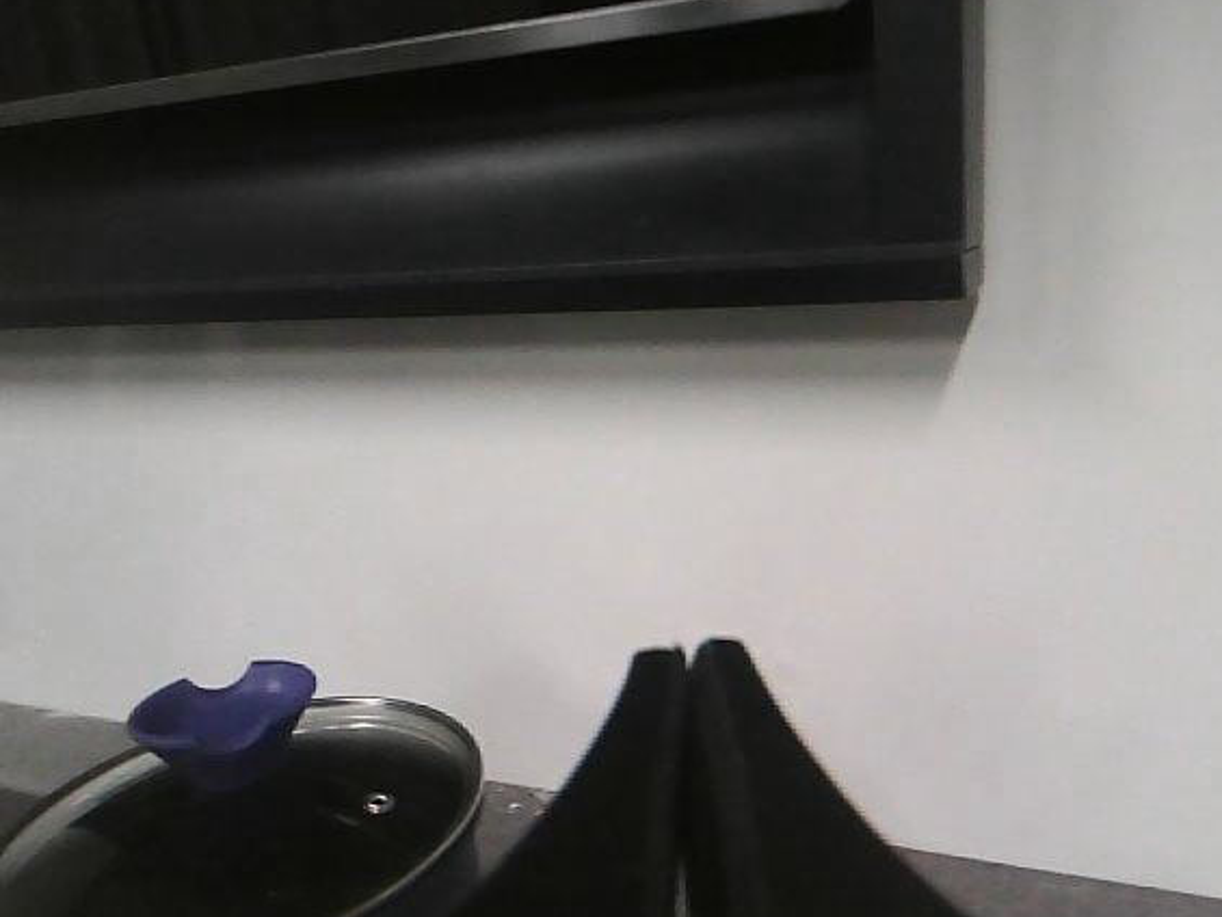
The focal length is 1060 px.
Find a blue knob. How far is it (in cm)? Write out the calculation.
Pixel: (223, 736)
Edge pixels: (217, 688), (241, 785)
Span in the image = √((241 - 217)² + (785 - 688)²) = 100 px
True span ≈ 3.7 cm
Distance = focal length × true span / span in the image = 1060 × 3.7 / 100 = 39.2 cm
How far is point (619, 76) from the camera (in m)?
0.515
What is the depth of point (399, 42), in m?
0.515
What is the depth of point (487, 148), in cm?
53.7
